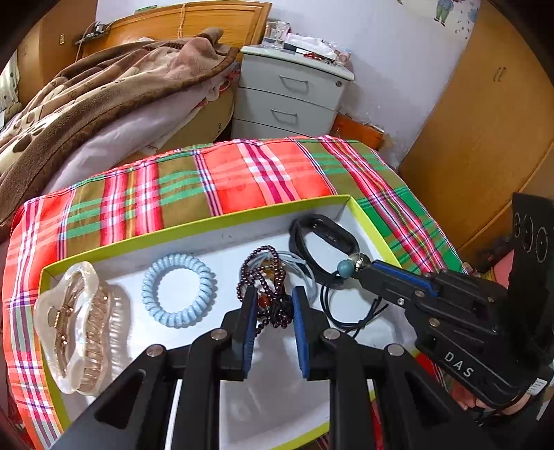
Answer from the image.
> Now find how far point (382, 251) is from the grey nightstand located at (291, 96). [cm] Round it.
~71 centimeters.
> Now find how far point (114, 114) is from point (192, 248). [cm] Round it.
~37 centimeters.
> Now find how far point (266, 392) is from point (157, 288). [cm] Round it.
~10 centimeters.
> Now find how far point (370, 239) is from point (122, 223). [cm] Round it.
~22 centimeters.
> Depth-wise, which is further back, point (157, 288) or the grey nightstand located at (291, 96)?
The grey nightstand located at (291, 96).
